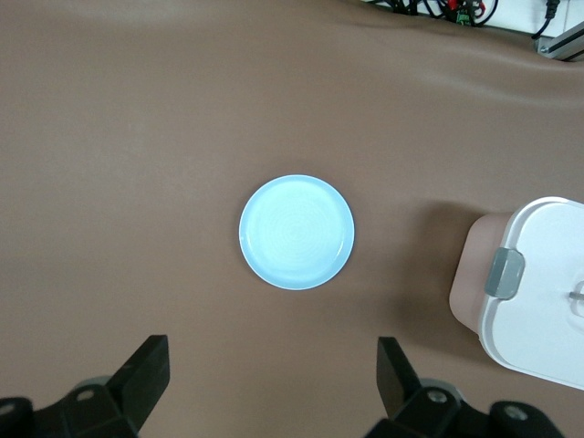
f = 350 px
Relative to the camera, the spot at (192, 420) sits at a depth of 23 inches.
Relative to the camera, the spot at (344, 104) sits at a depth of 23 inches.
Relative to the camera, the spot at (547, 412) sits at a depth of 25 inches.
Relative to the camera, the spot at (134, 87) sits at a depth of 22 inches.
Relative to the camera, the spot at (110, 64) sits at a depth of 22 inches.
